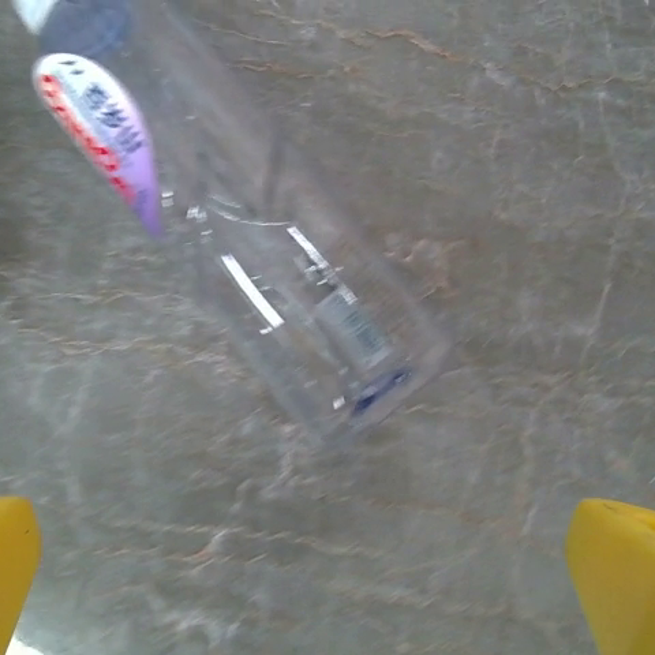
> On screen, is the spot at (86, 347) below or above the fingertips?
above
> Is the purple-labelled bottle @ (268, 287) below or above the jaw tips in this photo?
above
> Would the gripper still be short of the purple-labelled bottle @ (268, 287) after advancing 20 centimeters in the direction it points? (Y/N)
N
